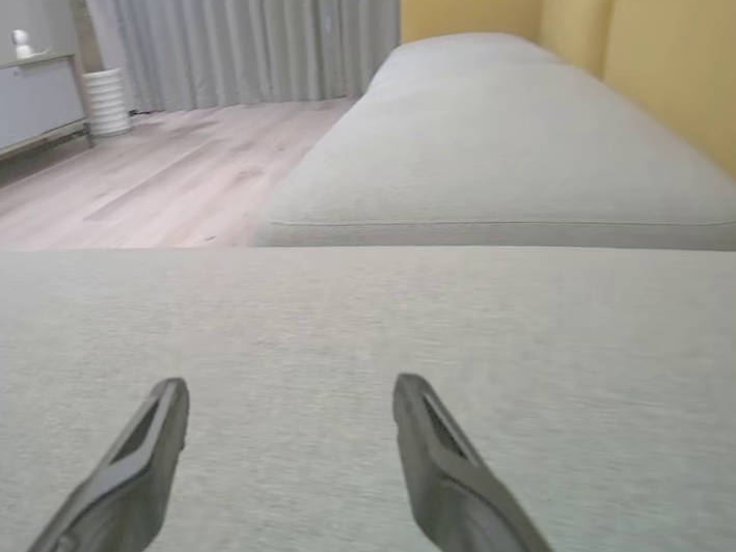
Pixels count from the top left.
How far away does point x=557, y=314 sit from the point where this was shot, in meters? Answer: 0.298
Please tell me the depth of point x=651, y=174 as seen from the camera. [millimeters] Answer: 612
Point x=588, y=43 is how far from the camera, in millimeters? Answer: 1557
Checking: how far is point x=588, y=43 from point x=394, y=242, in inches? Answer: 49.4
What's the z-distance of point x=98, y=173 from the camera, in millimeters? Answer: 2298
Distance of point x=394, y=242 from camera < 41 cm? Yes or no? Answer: No
